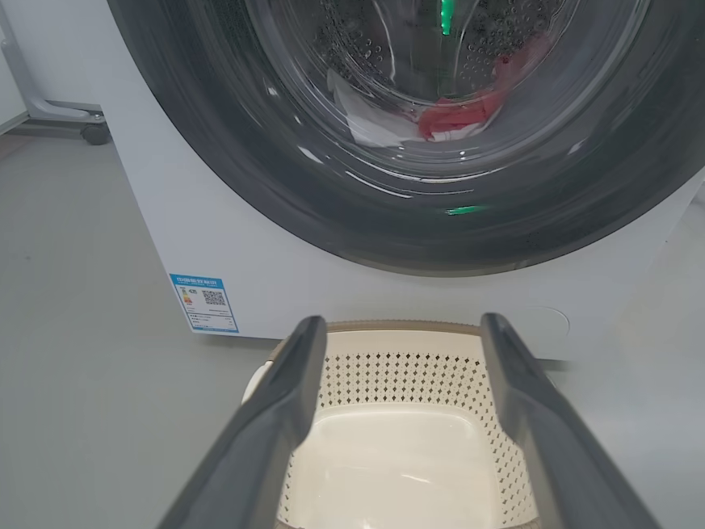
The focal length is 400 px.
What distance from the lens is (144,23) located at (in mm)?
285

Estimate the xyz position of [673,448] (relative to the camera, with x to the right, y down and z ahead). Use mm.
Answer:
(463, 267, 501)

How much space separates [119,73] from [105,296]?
371mm

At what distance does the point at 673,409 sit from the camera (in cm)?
54.5

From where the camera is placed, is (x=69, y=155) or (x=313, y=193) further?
(x=69, y=155)

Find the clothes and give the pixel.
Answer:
(457, 119)

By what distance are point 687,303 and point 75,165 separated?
47.95 inches

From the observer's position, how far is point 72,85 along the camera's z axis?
916mm

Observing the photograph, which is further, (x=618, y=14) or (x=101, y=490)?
(x=101, y=490)

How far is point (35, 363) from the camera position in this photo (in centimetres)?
50.3

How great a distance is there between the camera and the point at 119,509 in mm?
400

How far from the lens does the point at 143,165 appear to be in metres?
0.377

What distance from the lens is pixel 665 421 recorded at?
0.530 m

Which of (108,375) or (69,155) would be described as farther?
(69,155)

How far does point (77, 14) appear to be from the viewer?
30.0 centimetres

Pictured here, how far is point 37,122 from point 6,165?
24.0 cm

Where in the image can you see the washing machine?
(267, 249)

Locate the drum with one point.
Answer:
[353, 30]

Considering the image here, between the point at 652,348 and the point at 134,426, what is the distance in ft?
2.578

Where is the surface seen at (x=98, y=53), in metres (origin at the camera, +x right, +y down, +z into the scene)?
(-0.190, -0.158, 0.317)
